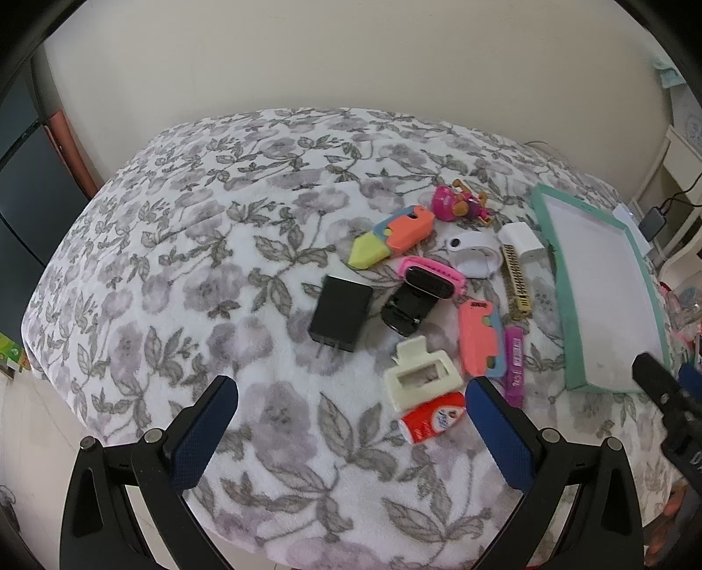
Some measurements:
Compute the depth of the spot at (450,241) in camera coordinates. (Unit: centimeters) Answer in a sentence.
The spot at (450,241) sits 24.0 cm from the camera.
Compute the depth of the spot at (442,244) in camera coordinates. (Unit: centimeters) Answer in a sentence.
The spot at (442,244) sits 28.3 cm from the camera.
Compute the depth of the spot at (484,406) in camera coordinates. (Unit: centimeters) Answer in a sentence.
The spot at (484,406) sits 9.2 cm from the camera.
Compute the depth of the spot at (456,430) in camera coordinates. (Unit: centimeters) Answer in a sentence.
The spot at (456,430) sits 19.0 cm from the camera.
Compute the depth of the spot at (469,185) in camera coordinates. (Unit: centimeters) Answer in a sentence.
The spot at (469,185) sits 33.6 cm from the camera.
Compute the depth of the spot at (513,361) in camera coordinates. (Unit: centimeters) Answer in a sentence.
The spot at (513,361) sits 20.5 cm from the camera.
